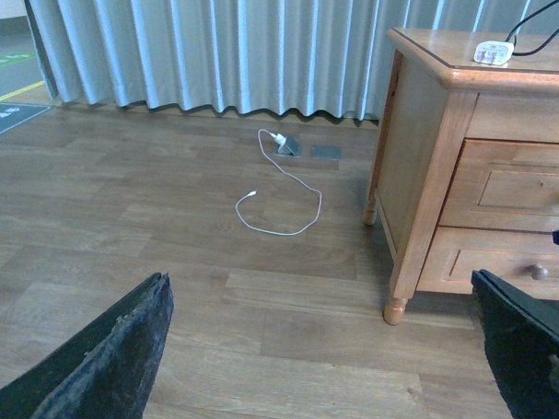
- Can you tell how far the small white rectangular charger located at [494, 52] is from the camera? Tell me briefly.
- 18.3 inches.
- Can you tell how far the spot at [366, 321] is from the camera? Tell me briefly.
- 30.1 inches.
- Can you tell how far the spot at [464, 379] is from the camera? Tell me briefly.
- 25.7 inches.
